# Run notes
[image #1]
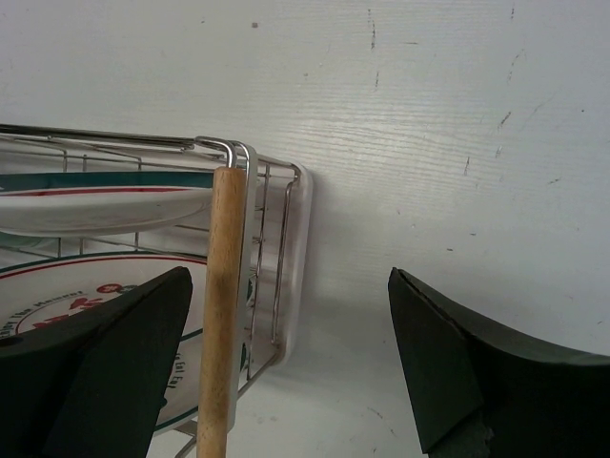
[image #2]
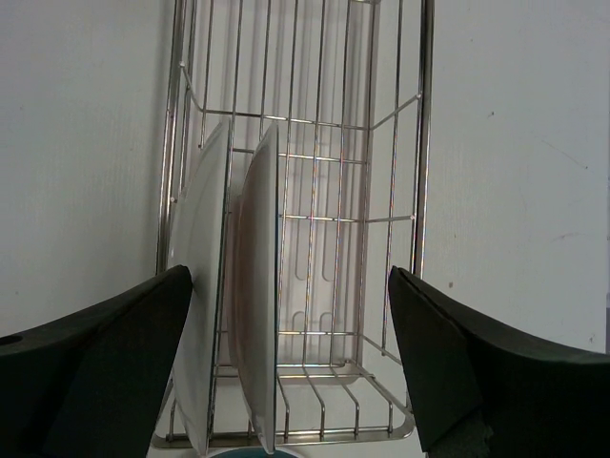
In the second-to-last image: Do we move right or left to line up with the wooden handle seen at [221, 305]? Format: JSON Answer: {"answer": "left"}
